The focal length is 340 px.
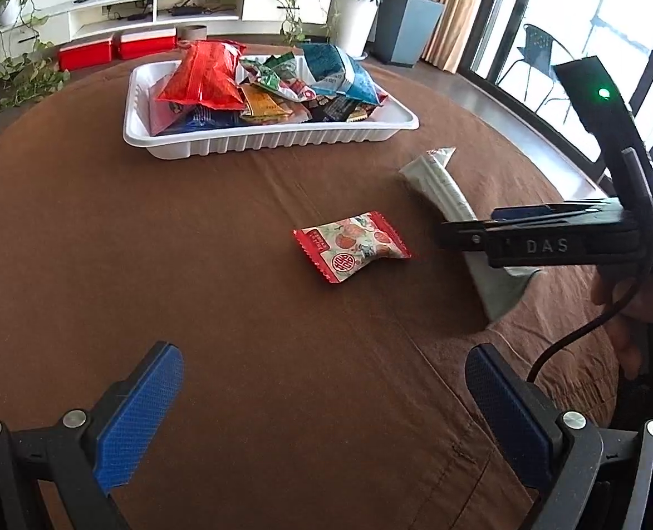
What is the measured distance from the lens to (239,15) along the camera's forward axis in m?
1.52

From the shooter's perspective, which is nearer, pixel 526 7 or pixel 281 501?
pixel 281 501

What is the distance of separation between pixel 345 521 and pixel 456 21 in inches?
110.06

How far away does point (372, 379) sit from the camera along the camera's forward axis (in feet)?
0.56

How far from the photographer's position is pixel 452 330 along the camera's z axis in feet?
0.65

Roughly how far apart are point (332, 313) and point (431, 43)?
272.8 centimetres

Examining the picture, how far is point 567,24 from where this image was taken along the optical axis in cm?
148.2

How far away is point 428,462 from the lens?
143 mm

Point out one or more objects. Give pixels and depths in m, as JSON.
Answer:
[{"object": "white TV console", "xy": [167, 3], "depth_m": 1.404}, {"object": "white ribbed tray", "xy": [272, 135], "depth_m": 0.269}]

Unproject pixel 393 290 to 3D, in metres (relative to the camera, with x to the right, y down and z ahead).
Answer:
(0.041, 0.016, 0.210)

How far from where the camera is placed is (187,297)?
0.586ft

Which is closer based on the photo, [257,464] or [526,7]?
[257,464]

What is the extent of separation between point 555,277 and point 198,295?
27.6 centimetres

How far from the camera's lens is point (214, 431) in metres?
0.14

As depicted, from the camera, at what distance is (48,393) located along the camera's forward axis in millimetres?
122

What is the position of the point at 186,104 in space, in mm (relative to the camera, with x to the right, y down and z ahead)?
(-119, -135, 253)

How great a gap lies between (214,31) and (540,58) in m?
2.31
